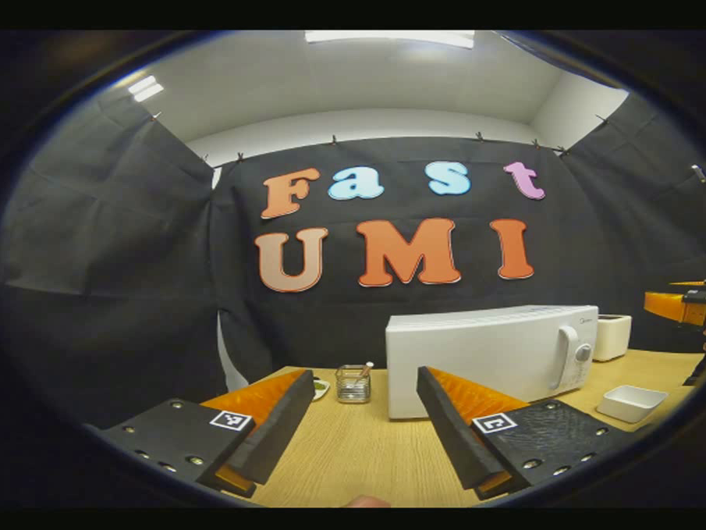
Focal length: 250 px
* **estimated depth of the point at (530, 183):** 86 centimeters.
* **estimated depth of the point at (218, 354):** 98 centimeters.
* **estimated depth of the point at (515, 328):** 35 centimeters.
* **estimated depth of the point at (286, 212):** 106 centimeters.
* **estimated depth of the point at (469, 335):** 37 centimeters.
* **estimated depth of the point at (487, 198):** 92 centimeters.
